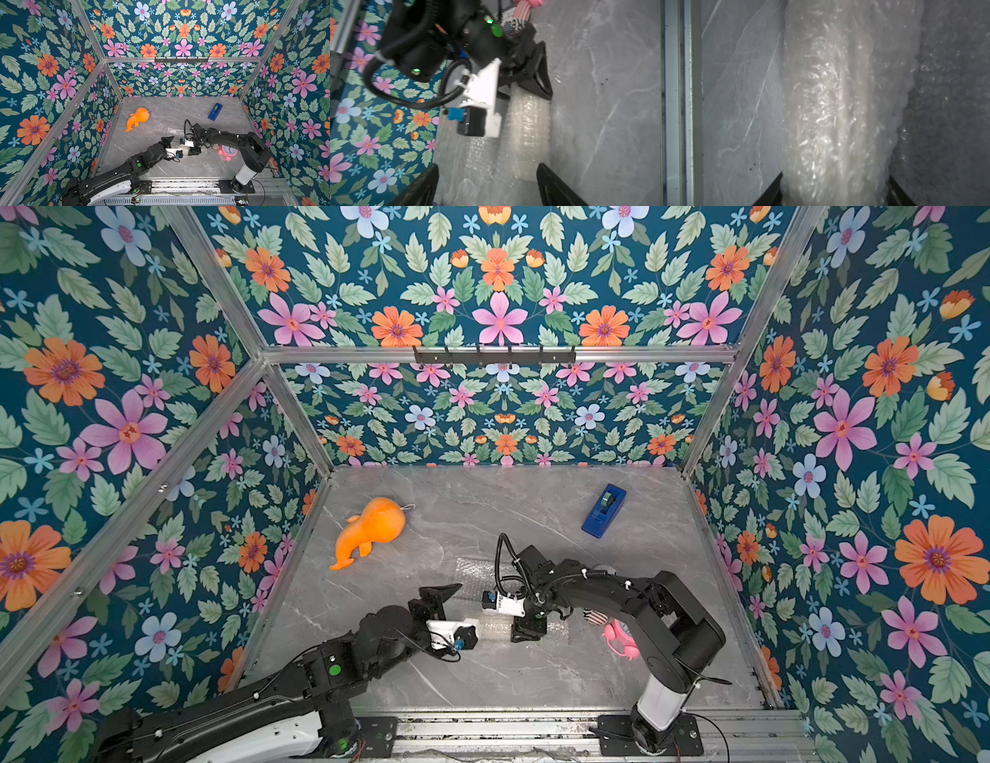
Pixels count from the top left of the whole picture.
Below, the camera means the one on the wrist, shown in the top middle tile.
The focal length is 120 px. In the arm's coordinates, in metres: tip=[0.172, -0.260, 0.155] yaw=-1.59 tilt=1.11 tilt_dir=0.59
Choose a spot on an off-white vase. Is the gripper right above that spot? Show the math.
Off-white vase: pixel (526, 128)
Going straight down, the gripper lands at: (557, 158)
Error right in the picture ~ -0.022 m
Error up in the picture ~ 0.044 m
Picture right, in the arm's axes = (cos(yaw), sin(yaw)) = (cos(-1.59), sin(-1.59)) = (-0.019, -1.000)
Picture up, in the arm's axes = (-sin(yaw), cos(yaw)) = (1.000, -0.019)
Move = error right * picture right + error up * picture up = -0.022 * (-0.019, -1.000) + 0.044 * (1.000, -0.019) = (0.044, 0.021) m
New position = tip + move = (0.172, -0.260) + (0.044, 0.021) = (0.216, -0.239) m
Length of the move = sqrt(0.044**2 + 0.021**2) = 0.049 m
Lined up (within 0.02 m)? 0.049 >= 0.02, so no
